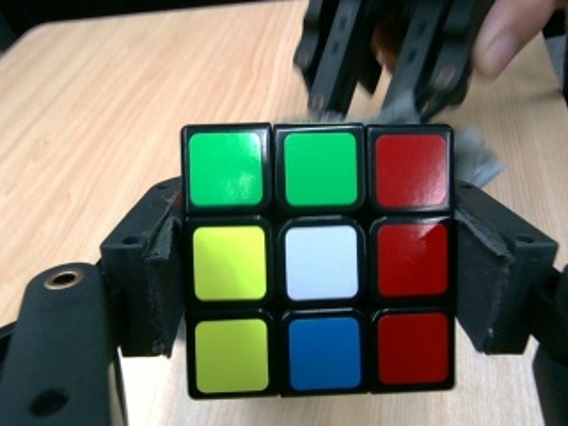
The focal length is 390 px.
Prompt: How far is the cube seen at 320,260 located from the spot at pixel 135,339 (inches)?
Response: 1.6 in

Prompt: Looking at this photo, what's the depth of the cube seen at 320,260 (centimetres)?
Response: 8.6 cm

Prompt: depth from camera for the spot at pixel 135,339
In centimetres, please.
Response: 7.5 cm

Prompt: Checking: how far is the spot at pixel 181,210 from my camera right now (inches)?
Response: 3.5 in

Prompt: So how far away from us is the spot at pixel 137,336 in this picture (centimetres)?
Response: 7.5 cm

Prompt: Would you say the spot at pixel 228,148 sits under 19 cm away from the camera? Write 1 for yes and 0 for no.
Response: 1

